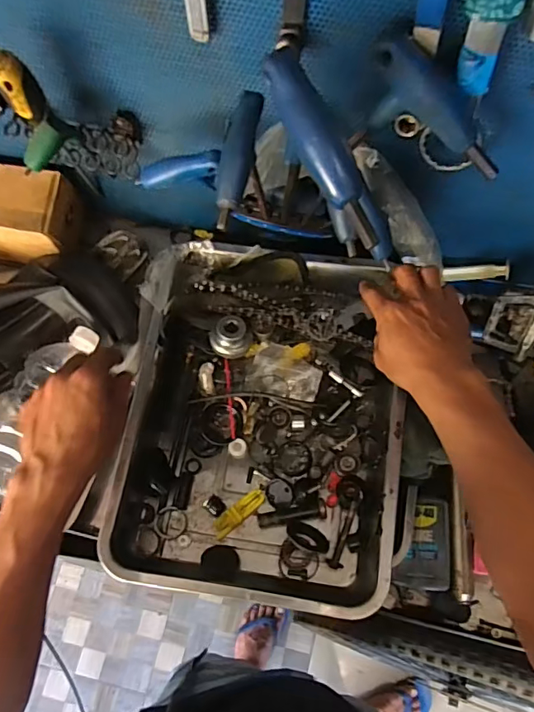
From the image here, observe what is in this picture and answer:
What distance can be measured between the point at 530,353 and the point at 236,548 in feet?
1.403

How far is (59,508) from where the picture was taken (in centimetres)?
38.5

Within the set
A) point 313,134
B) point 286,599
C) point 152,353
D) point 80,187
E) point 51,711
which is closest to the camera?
point 313,134

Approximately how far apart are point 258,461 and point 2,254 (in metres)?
0.448

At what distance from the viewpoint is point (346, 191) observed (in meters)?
0.364

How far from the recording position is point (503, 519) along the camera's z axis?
1.201ft

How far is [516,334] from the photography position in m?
0.611

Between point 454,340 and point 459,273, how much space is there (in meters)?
0.174

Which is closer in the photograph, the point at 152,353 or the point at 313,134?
the point at 313,134

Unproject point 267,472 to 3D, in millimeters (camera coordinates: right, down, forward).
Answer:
(0, 132, 545)

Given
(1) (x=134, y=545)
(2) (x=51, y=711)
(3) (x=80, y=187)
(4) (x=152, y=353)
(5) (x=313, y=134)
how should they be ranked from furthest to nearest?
(2) (x=51, y=711)
(3) (x=80, y=187)
(4) (x=152, y=353)
(1) (x=134, y=545)
(5) (x=313, y=134)

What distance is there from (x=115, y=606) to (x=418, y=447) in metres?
1.122

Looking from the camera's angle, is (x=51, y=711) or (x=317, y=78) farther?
(x=51, y=711)

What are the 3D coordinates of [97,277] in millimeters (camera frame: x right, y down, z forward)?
(-216, -95, 660)

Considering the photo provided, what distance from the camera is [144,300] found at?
23.63 inches

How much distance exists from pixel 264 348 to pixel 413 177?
0.235m

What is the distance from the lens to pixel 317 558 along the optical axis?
1.648 feet

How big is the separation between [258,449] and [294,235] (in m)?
0.251

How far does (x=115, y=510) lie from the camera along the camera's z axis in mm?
502

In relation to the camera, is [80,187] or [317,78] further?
[80,187]

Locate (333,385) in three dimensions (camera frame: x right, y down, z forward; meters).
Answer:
(0.077, 0.037, 0.581)

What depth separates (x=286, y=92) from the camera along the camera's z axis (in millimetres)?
363

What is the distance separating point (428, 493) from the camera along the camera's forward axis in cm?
55.2
